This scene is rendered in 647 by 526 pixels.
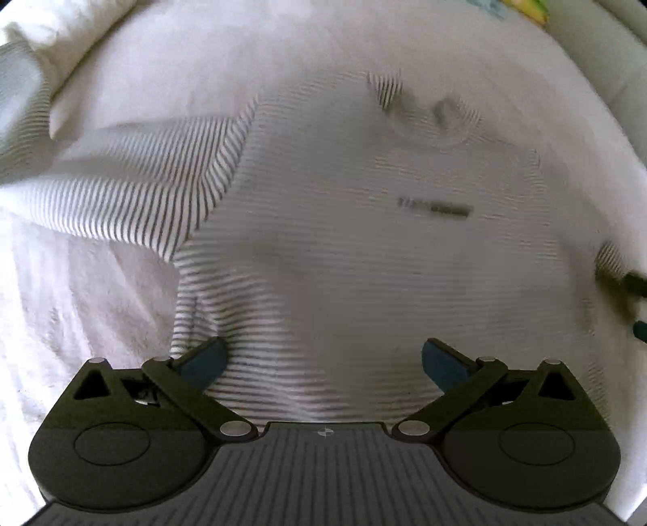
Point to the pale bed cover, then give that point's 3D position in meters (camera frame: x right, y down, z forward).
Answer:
[81,308], at (-0.164, 0.025, 0.156)

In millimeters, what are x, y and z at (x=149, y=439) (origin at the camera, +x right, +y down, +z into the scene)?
(-37, 36, 50)

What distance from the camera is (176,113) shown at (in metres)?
0.211

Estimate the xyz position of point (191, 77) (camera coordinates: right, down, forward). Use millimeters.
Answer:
(-126, -185, 224)

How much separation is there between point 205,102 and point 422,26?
37.1cm

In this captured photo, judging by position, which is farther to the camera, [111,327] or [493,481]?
[111,327]

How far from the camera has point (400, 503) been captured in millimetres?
39

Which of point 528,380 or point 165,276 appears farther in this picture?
point 165,276

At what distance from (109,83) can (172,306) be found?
26.1cm

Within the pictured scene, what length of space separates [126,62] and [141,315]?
28.8cm

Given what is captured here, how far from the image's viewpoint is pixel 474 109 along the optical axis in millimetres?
275

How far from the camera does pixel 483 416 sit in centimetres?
5.9

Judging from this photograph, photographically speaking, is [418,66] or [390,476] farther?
[418,66]

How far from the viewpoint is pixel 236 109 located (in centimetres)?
21.9

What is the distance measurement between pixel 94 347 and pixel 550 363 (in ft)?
0.776

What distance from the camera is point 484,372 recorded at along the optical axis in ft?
0.270

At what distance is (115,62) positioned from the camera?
223mm

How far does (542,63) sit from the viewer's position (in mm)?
439

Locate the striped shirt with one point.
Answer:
[344,251]
